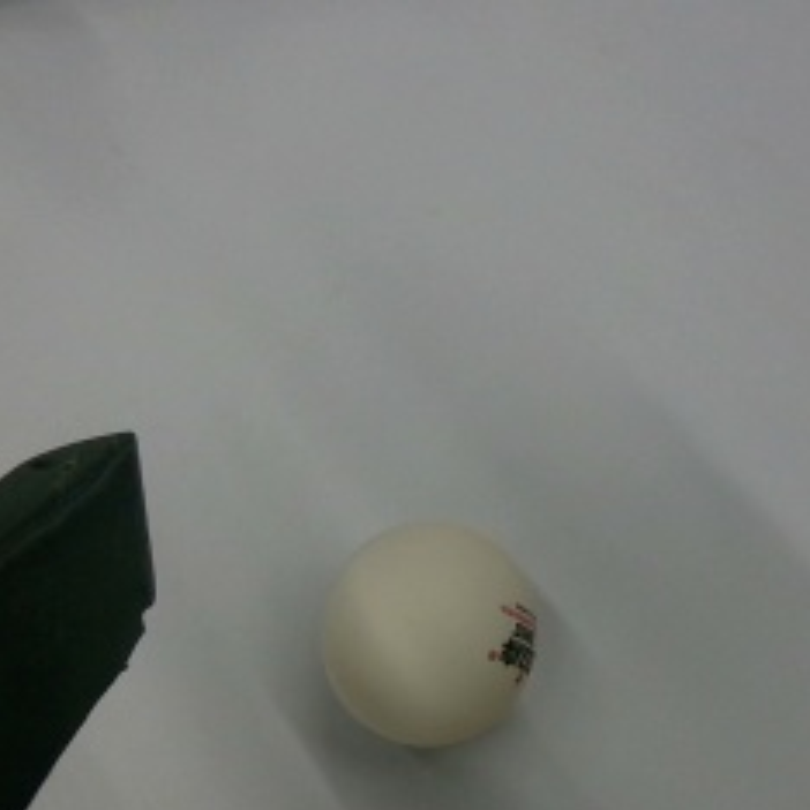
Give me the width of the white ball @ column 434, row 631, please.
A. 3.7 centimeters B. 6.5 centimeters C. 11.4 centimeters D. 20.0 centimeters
A. 3.7 centimeters
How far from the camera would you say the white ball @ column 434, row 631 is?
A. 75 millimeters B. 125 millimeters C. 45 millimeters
B. 125 millimeters
